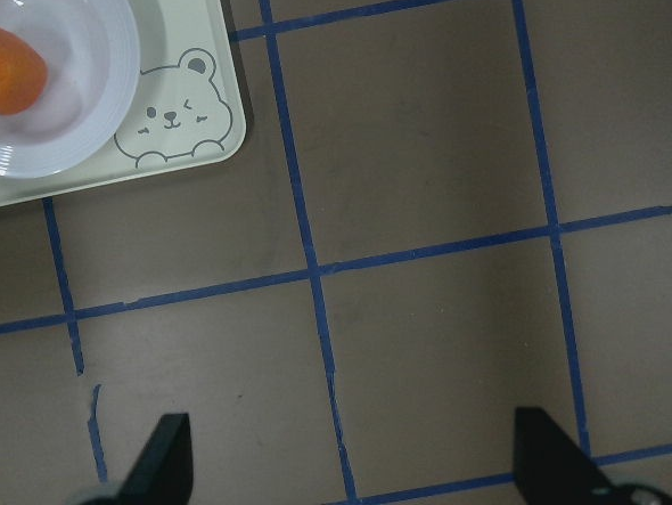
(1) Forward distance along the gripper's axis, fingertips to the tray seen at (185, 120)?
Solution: 367 mm
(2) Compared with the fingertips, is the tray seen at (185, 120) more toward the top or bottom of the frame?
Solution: top
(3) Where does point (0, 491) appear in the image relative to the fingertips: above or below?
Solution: below
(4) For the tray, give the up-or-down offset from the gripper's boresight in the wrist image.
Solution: up: 125 mm
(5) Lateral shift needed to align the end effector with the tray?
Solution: left: 134 mm
